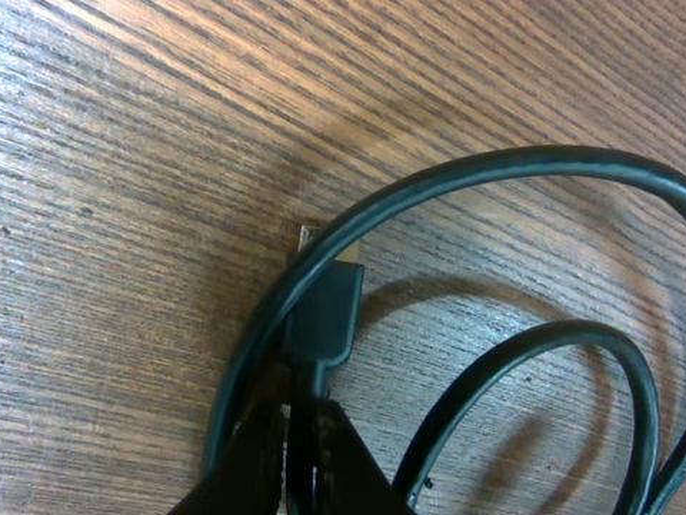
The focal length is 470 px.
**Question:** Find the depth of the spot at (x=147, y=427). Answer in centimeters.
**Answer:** That's 9.2 centimeters.

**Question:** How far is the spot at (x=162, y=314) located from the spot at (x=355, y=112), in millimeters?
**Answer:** Around 56 millimeters.

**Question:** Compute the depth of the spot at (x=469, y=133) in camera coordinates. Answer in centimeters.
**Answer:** Roughly 10.5 centimeters from the viewpoint.

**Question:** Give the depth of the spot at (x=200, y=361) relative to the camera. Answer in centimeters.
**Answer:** 9.3 centimeters from the camera.

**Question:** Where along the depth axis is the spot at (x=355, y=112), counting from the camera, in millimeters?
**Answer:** The camera is 94 millimeters from the spot at (x=355, y=112).

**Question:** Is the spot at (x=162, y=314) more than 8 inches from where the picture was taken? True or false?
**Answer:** False.

